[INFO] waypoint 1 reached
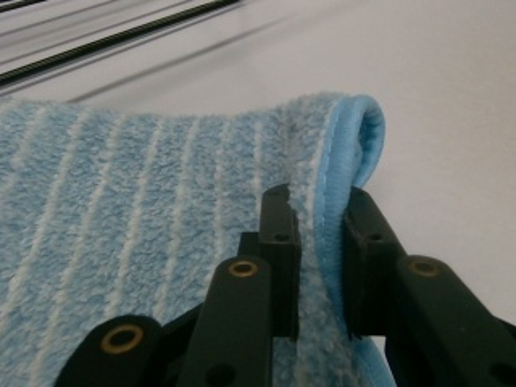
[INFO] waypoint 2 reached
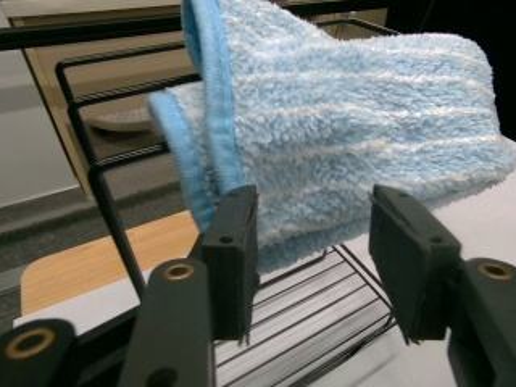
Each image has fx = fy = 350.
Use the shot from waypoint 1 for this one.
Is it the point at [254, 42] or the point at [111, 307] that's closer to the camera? The point at [111, 307]
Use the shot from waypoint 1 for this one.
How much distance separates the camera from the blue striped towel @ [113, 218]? 11.8 cm
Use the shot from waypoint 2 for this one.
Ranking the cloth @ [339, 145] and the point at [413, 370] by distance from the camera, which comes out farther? The point at [413, 370]
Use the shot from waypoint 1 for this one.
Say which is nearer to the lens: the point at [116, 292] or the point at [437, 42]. The point at [116, 292]
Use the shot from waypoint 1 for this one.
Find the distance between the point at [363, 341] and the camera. 7.6 cm
